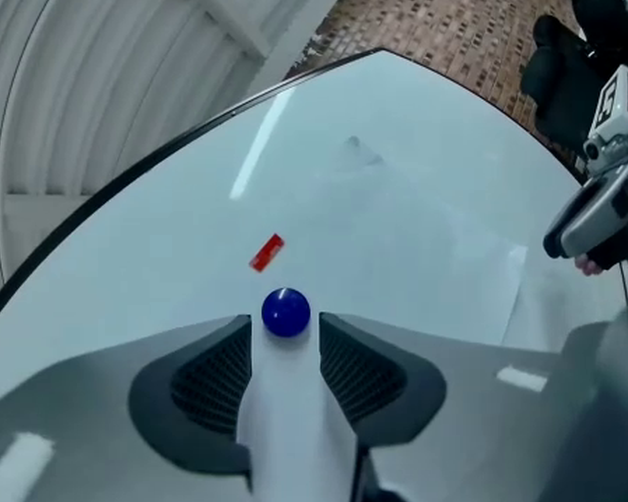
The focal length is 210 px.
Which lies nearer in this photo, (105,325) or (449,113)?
(105,325)

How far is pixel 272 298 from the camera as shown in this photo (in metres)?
0.12

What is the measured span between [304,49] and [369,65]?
4.340 feet

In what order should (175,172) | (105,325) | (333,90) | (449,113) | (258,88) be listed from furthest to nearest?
(258,88)
(449,113)
(333,90)
(175,172)
(105,325)

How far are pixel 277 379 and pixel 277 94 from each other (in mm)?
270

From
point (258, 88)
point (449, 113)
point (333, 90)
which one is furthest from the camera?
point (258, 88)

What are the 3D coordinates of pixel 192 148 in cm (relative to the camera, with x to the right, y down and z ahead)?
(-10.5, -8.7, 14.9)

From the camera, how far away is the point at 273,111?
0.19m

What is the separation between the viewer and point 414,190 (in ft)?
0.57

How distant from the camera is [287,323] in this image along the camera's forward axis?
0.11m

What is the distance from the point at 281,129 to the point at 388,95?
0.622ft

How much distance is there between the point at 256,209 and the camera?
13.9 cm

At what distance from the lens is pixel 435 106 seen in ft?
0.87

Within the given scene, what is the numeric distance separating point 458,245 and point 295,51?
5.543 ft

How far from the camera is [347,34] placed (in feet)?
3.22

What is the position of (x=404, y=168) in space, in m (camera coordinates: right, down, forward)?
(0.088, -0.075, 0.184)

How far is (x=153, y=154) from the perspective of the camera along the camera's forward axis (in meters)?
0.14

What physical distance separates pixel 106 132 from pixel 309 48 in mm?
1476

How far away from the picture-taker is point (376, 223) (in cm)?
15.3

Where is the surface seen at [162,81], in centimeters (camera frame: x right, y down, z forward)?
(-93.1, -103.6, 83.9)

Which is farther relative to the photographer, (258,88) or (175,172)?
(258,88)

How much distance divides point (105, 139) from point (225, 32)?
1.11 metres
